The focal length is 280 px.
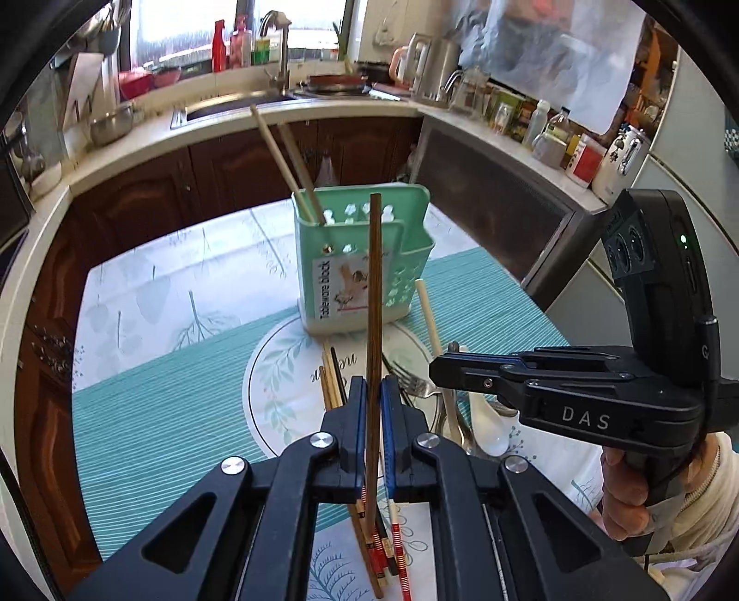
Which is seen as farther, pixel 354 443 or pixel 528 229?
pixel 528 229

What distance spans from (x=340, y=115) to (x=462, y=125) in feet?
1.22

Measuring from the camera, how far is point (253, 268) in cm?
36.4

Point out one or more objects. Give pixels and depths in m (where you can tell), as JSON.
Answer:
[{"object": "sink", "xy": [231, 107]}, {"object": "dark brown chopstick", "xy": [374, 301]}, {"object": "teal striped cloth", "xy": [162, 393], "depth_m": 0.240}, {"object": "green utensil holder", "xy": [407, 259], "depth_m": 0.264}]

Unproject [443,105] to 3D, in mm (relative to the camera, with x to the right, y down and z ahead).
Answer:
(283, -774, 826)

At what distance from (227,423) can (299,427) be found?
0.07m

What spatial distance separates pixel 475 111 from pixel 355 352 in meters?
1.02

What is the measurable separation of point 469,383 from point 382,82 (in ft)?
4.40

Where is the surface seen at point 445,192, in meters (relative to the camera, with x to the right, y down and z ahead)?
(0.264, -0.405, 0.866)

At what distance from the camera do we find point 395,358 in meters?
0.31

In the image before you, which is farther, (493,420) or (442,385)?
(493,420)

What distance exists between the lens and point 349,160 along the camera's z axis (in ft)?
2.75

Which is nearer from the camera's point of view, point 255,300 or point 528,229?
point 255,300

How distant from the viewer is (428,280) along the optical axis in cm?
39.6

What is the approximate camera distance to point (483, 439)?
25.5cm

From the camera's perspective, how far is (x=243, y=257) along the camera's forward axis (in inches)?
14.75

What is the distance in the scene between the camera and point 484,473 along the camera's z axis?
0.220 feet

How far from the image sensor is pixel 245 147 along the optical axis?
0.61m
